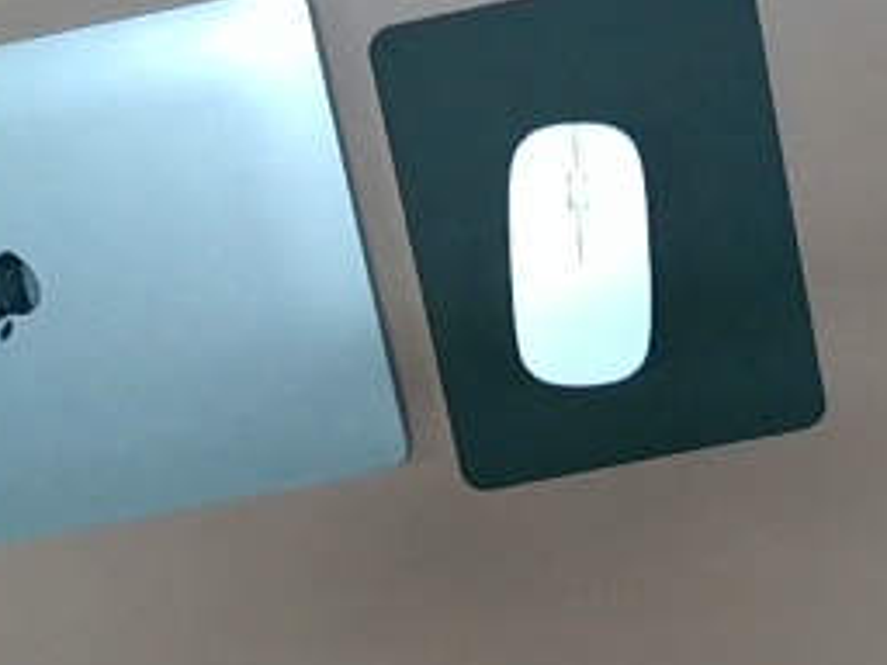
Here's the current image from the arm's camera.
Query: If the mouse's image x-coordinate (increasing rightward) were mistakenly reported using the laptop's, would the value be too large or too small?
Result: too small
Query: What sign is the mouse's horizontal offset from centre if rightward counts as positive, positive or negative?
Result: positive
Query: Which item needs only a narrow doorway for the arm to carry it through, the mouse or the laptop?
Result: the mouse
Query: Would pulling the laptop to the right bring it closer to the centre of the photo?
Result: yes
